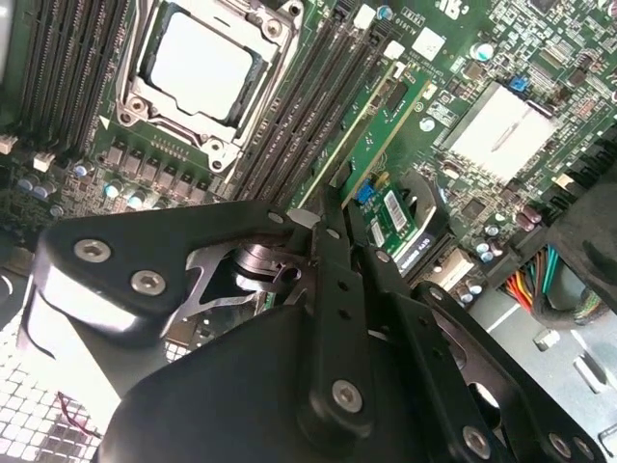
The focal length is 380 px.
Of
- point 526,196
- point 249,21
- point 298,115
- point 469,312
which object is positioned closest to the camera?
point 249,21

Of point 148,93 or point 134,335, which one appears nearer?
point 134,335

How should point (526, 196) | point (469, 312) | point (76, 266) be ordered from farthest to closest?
point (469, 312) → point (526, 196) → point (76, 266)

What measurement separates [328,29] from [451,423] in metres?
0.18

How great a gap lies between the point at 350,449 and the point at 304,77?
0.595 ft

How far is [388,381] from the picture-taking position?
0.08 metres

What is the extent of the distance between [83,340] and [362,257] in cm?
8.5

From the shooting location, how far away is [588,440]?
0.09m

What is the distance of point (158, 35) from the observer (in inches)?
7.42

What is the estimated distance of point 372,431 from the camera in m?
0.06

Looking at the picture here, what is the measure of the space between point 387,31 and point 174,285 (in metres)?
0.16

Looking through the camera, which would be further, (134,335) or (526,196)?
(526,196)

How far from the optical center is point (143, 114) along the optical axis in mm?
208

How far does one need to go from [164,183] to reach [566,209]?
0.23 m

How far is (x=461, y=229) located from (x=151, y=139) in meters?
0.20

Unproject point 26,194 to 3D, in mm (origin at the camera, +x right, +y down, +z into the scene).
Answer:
(-178, -22, 240)

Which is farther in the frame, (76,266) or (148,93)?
(148,93)

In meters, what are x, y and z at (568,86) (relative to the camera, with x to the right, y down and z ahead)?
(0.142, -0.077, 0.205)

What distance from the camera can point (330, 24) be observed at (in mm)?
188

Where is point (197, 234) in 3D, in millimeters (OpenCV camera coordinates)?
(-26, 2, 92)

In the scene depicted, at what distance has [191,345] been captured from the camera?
0.26m

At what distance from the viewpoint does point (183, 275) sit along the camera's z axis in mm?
79

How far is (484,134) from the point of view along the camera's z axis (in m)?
0.21
